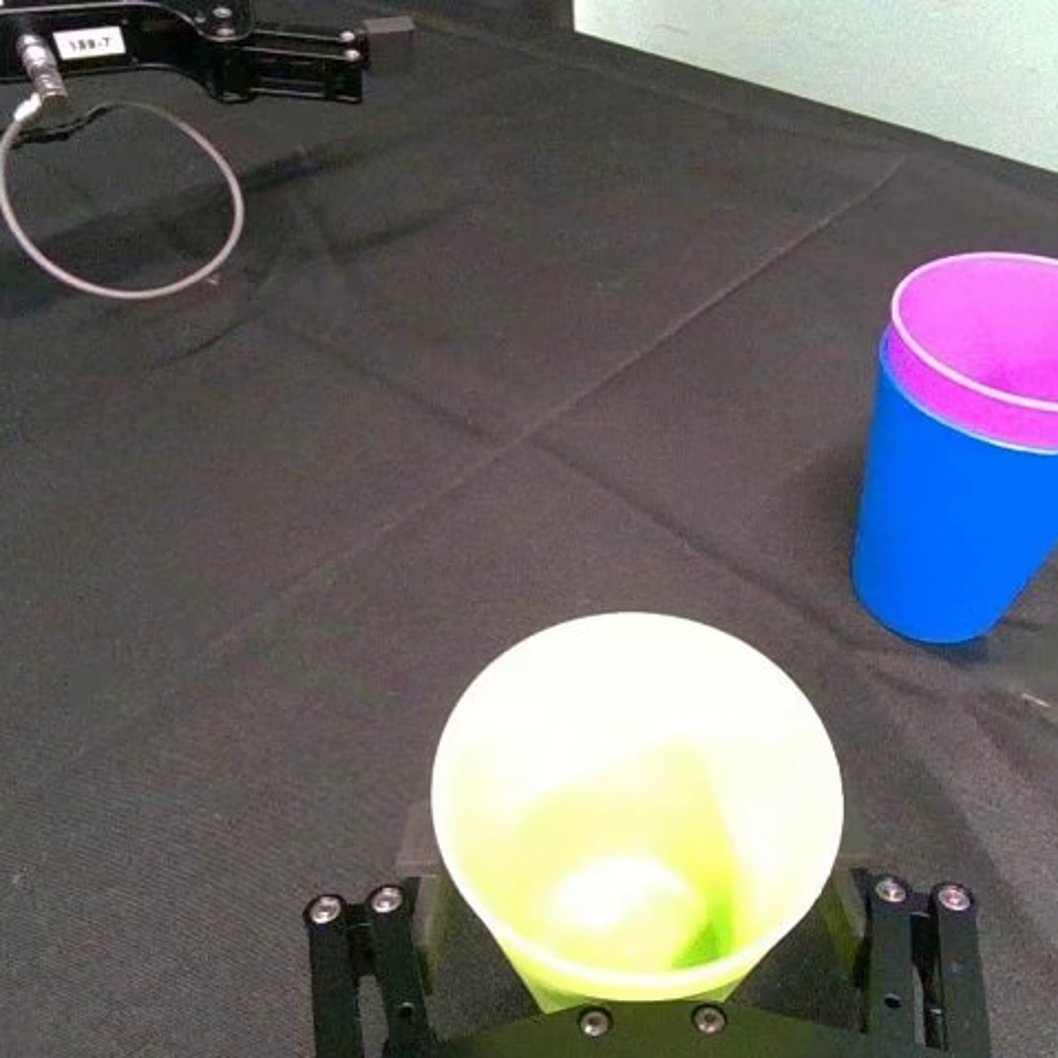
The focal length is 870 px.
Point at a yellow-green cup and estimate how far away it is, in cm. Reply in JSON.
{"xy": [637, 774], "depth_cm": 17.4}
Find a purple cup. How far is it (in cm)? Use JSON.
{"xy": [1034, 352], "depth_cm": 22.9}
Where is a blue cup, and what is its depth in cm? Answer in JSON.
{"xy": [966, 509], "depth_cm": 20.7}
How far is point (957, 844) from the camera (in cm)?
21.2
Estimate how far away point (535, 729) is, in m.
0.165
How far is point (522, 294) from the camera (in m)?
0.385
